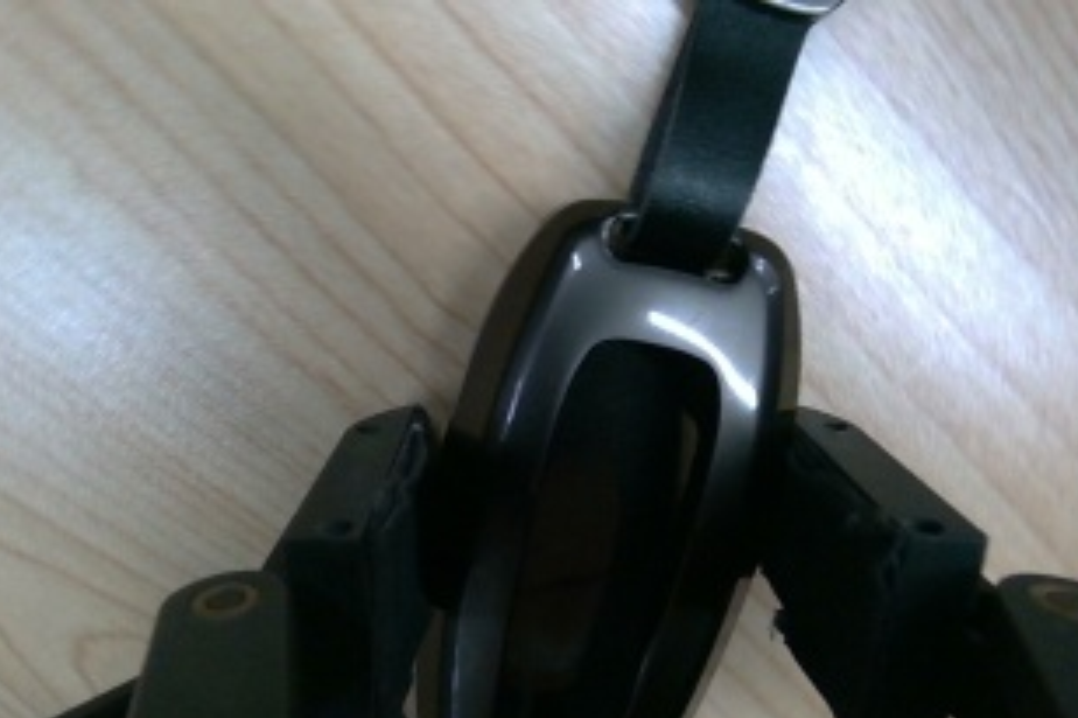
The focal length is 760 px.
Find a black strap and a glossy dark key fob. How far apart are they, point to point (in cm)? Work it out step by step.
Black strap: at (715, 120), depth ≈ 7.4 cm
Glossy dark key fob: at (610, 562), depth ≈ 8.2 cm
Difference across the image ≈ 4.6 cm
Depth difference = 8.2 − 7.4 = 0.8 cm
Distance = √(difference across the image² + depth difference²) = √(4.6² + 0.8²) = 4.7 cm
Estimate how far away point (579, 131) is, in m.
0.094
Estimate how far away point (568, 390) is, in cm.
7.6
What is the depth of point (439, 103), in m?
0.094
